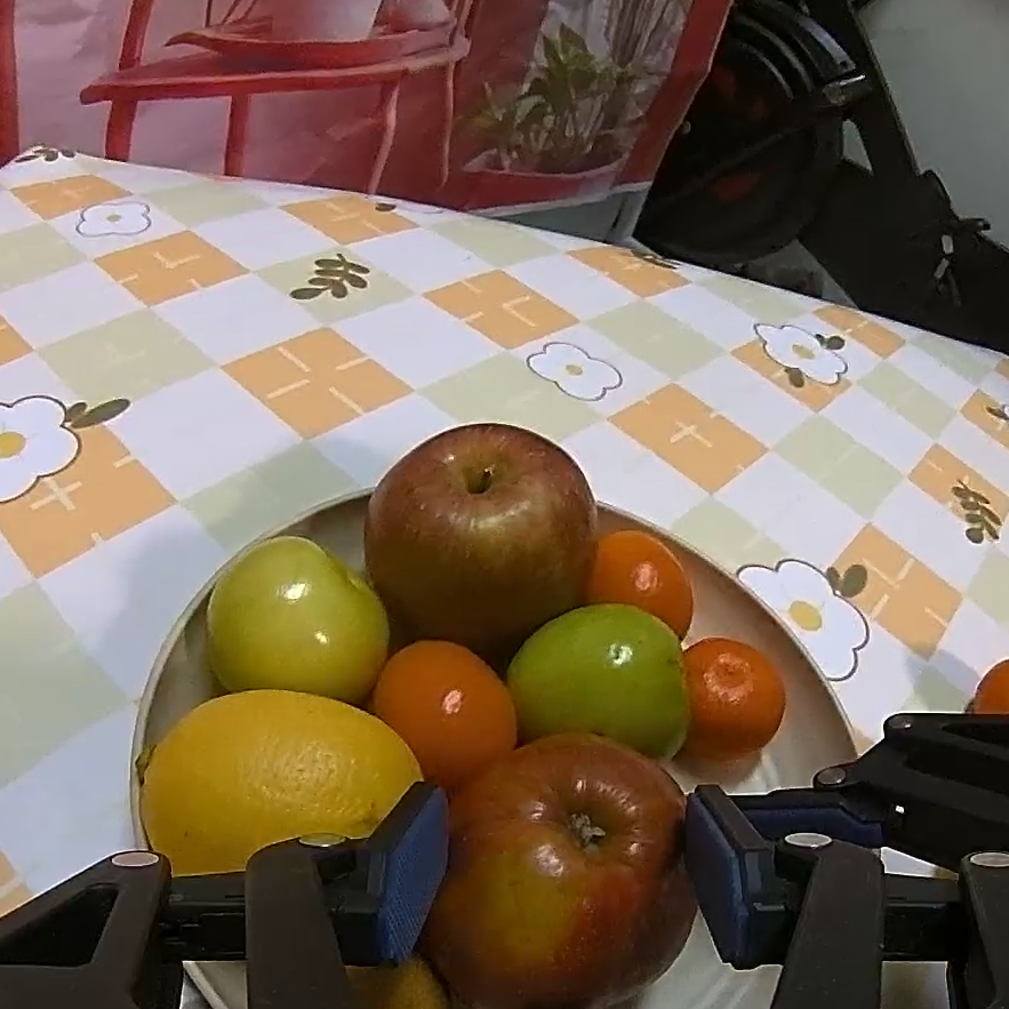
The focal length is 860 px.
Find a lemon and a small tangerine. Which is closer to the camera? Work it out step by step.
Lemon: at (272, 779), depth ≈ 15.4 cm
Small tangerine: at (735, 699), depth ≈ 23.7 cm
Comparison: 15.4 < 23.7
Closer: lemon
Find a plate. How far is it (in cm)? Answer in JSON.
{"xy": [805, 744], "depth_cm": 25.0}
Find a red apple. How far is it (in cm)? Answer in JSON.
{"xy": [563, 882], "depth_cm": 14.2}
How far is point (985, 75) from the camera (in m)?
1.162
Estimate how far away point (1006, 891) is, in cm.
8.6
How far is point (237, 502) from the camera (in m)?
0.267
